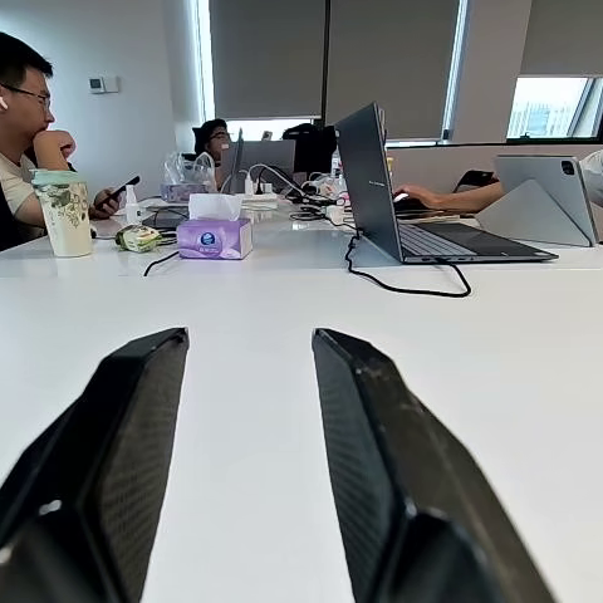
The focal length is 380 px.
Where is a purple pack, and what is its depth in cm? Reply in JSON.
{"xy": [204, 239], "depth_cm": 67.0}
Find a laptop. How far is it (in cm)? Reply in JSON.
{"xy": [413, 244], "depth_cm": 70.7}
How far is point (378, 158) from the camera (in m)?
0.585
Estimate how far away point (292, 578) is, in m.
0.170
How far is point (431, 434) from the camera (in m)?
0.060
